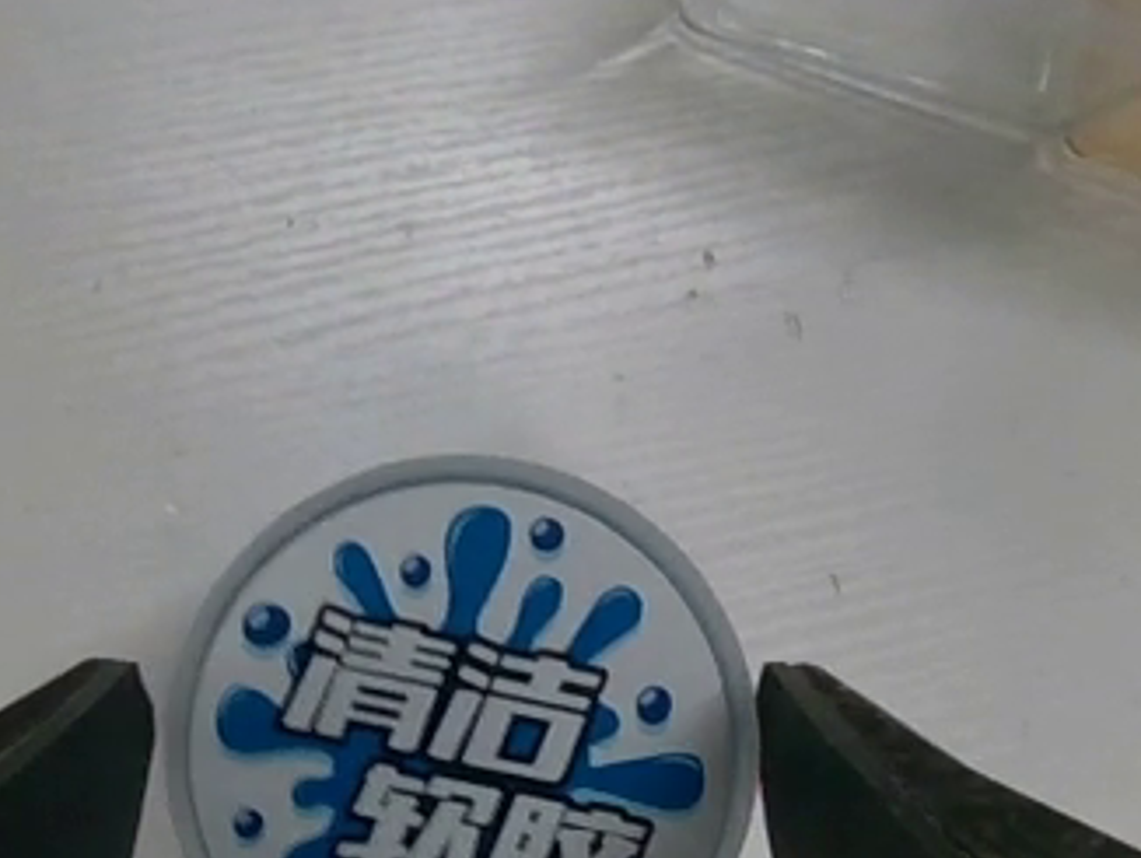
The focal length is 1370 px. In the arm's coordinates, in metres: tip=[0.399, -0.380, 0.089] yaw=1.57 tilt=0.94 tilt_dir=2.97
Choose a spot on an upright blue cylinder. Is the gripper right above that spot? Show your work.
Upright blue cylinder: pixel (463, 751)
Spot straight below the gripper: (445, 691)
Offset right in the picture: about 0.002 m
Offset up in the picture: about -0.007 m
Picture right, in the arm's axes = (cos(yaw), sin(yaw)) = (cos(1.57), sin(1.57)) = (0.001, 1.000)
Picture up, in the arm's axes = (-sin(yaw), cos(yaw)) = (-1.000, 0.001)
Move = offset right * picture right + offset up * picture up = 0.002 * (0.001, 1.000) + (-0.007) * (-1.000, 0.001) = (0.007, 0.002) m
Target = tip + move = (0.399, -0.380) + (0.007, 0.002) = (0.406, -0.378) m
Length of the move = sqrt(0.007^2 + 0.002^2) = 0.007 m
Lined up (within 0.02 m)? 0.007 < 0.02, so yes
